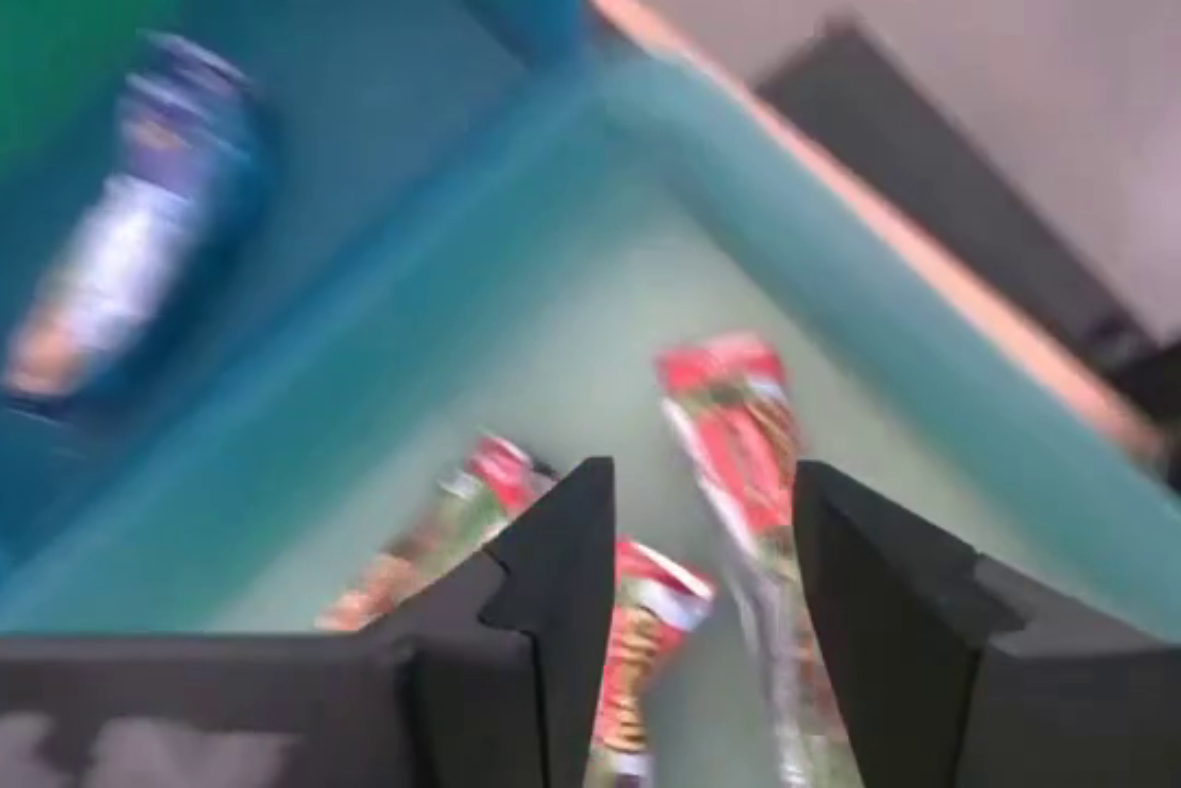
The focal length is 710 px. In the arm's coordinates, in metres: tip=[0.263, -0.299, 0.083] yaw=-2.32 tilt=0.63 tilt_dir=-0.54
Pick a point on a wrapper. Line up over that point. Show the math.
Wrapper: at (729, 412)
Where the gripper would land: (717, 534)
Error right in the picture ≈ 0.004 m
Error up in the picture ≈ 0.030 m
Picture right, in the arm's axes = (cos(yaw), sin(yaw)) = (cos(-2.32), sin(-2.32)) = (-0.681, -0.732)
Picture up, in the arm's axes = (-sin(yaw), cos(yaw)) = (0.732, -0.681)
Move = error right × picture right + error up × picture up = 0.004 × (-0.681, -0.732) + 0.030 × (0.732, -0.681) = (0.019, -0.023) m
Goal = tip + move = (0.263, -0.299) + (0.019, -0.023) = (0.282, -0.322) m
Distance to move = √(0.019² + (-0.023)²) = 0.030 m
Lined up to begin with (within 0.02 m)? 0.030 ≥ 0.02, so no
